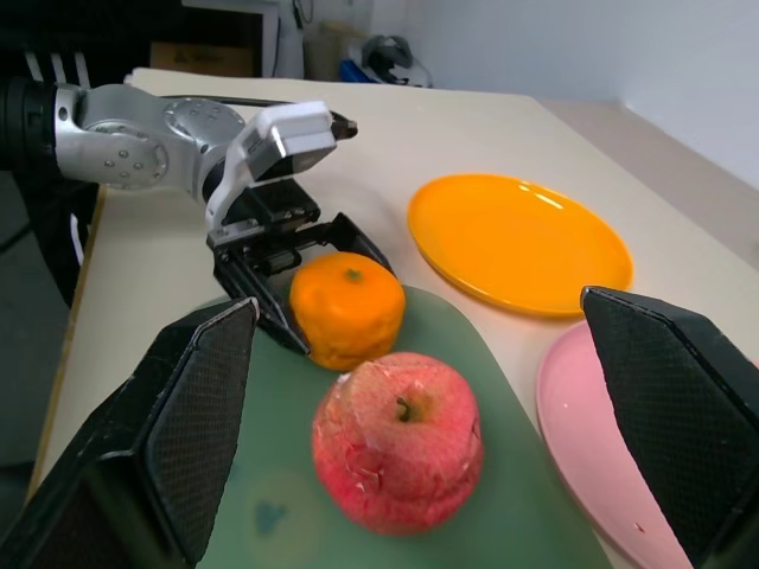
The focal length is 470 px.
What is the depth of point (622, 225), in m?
0.50
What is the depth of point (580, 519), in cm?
24.7
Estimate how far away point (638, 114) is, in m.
0.77
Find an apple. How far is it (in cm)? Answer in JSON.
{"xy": [396, 441], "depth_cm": 19.4}
